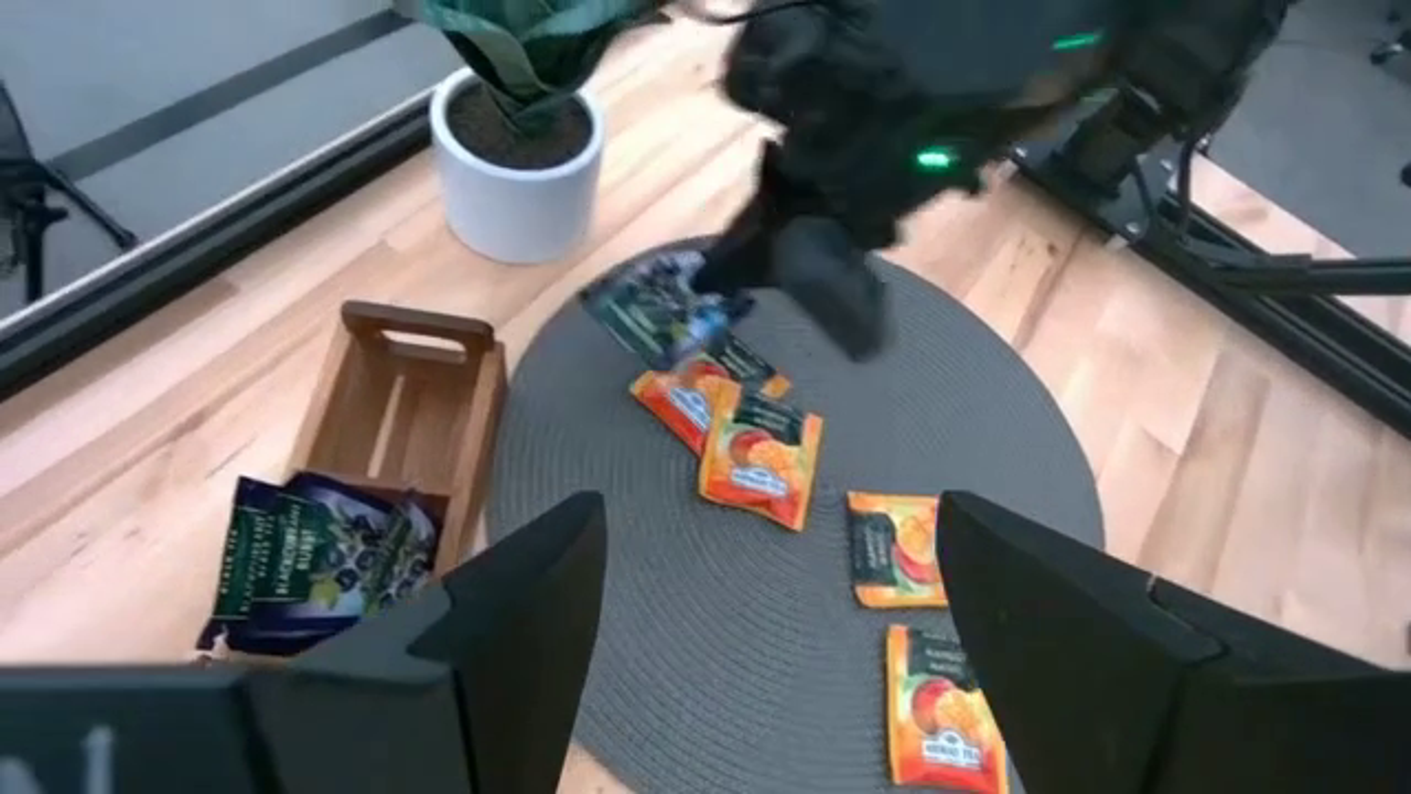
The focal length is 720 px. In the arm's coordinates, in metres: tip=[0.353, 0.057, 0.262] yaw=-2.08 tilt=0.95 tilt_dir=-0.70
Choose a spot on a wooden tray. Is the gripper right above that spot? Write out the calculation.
Wooden tray: pixel (408, 409)
Where the gripper would land: (585, 748)
Error right in the picture ≈ -0.110 m
Error up in the picture ≈ 0.155 m
Picture right, in the arm's axes = (cos(yaw), sin(yaw)) = (cos(-2.08), sin(-2.08)) = (-0.487, -0.873)
Picture up, in the arm's axes = (-sin(yaw), cos(yaw)) = (0.873, -0.487)
Move = error right * picture right + error up * picture up = -0.110 * (-0.487, -0.873) + 0.155 * (0.873, -0.487) = (0.189, 0.021) m
New position = tip + move = (0.353, 0.057) + (0.189, 0.021) = (0.542, 0.078) m
Length of the move = sqrt(0.189^2 + 0.021^2) = 0.190 m
Lined up (within 0.02 m)? 0.190 >= 0.02, so no
